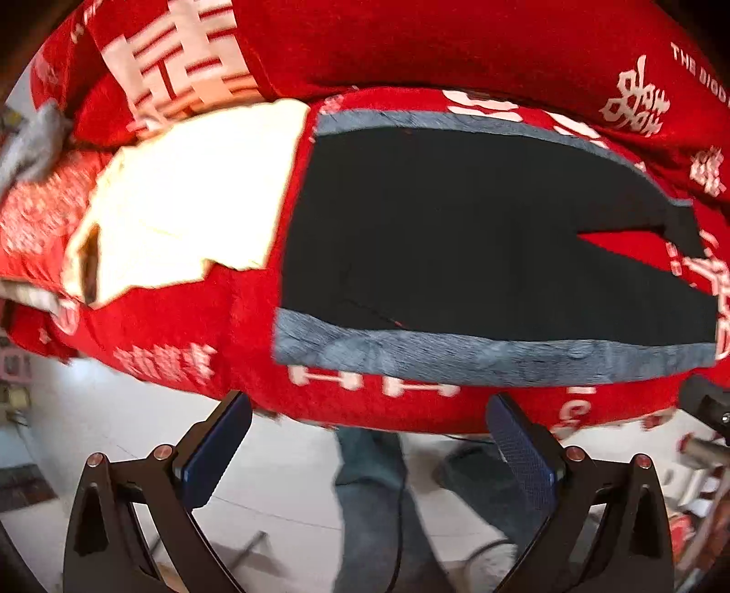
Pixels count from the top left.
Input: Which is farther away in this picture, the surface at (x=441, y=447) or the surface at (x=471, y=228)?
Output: The surface at (x=441, y=447)
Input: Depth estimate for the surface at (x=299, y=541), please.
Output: 74.3 cm
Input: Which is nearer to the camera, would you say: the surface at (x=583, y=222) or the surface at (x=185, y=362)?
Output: The surface at (x=583, y=222)
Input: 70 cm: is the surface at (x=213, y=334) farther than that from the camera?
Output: No
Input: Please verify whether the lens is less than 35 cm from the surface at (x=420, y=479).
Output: No
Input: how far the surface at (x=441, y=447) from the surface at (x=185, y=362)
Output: 70.1 cm
